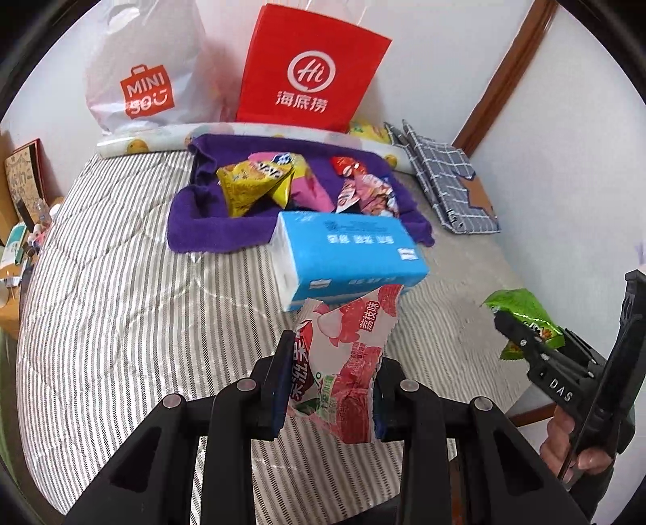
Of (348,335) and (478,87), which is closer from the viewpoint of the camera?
(348,335)

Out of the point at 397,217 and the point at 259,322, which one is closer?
the point at 259,322

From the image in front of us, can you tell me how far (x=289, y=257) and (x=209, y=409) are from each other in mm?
159

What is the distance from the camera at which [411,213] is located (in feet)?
1.225

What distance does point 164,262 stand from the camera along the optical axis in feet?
0.728

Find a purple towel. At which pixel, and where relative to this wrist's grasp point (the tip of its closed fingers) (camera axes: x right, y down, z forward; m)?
(210,234), offset (-0.119, -0.075, 0.100)

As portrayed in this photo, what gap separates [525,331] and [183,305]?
30.0 centimetres

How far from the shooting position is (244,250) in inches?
10.40

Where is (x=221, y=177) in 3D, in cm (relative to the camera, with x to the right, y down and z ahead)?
(-11.0, -10.0, 22.5)

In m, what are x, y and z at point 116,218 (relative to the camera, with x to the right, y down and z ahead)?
(-0.268, -0.071, 0.225)

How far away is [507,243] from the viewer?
59.9cm

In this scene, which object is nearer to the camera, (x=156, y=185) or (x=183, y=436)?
(x=183, y=436)

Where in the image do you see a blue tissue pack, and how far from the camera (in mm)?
[347, 259], 227 mm

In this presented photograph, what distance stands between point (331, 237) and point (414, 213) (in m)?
0.200

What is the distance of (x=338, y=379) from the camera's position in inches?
3.62

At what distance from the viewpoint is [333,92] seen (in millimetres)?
371

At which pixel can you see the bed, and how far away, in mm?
(121, 307), 178 mm

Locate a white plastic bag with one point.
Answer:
[141,77]

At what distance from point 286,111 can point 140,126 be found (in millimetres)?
269

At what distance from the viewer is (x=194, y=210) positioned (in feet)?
0.761

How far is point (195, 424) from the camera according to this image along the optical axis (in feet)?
0.200

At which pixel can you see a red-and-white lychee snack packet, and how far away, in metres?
(343, 364), 0.095 metres
